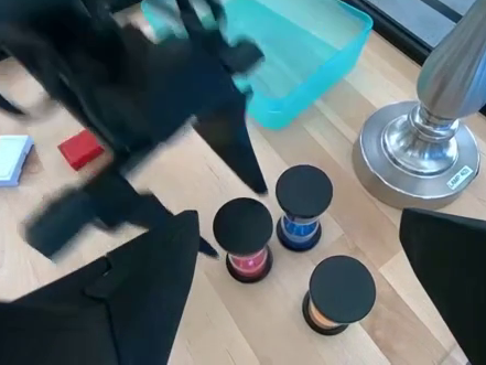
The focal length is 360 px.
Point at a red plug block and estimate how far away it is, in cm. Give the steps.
Location: (79, 149)
Opposite edges: (72, 136), (89, 161)
Size in pixels = √((89 − 72)² + (161 − 136)²) = 30 px
Physical size ≈ 3.7 cm
Distance from the camera = focal length × physical size / size in pixels = 360 × 3.7 / 30 = 44.4 cm
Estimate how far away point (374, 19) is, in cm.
51.5
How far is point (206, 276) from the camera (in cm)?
35.5
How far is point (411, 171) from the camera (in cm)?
36.4
